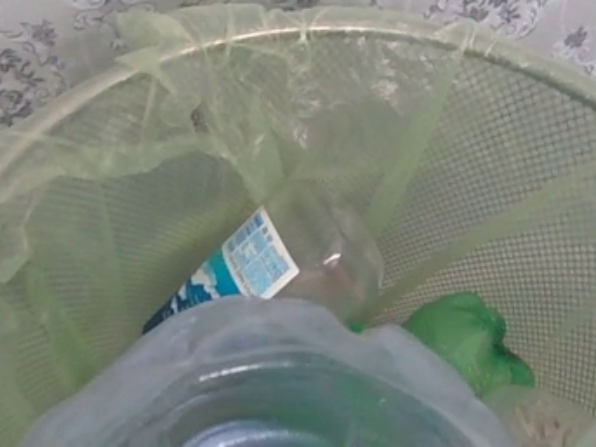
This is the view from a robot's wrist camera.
1. Give me the range from the camera to the surface at x=296, y=413. Tell me briefly.
Looks like 6.8 centimeters.
2. Give me the depth of the surface at x=402, y=211. Answer in a sentence.
The depth is 32.3 centimeters.
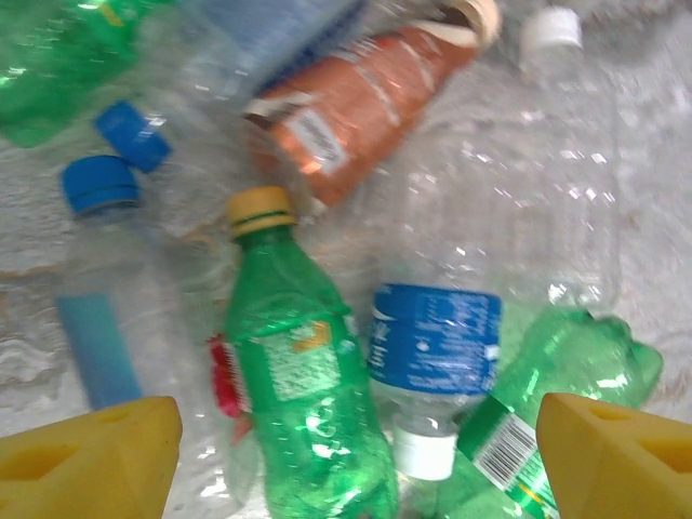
3. Give me the range from the camera to the surface at x=287, y=401. Tell me briefly.
Looks like 17.2 centimeters.
4. Give me the depth of the surface at x=382, y=501. Answer in a sentence.
The depth is 18.9 centimeters.
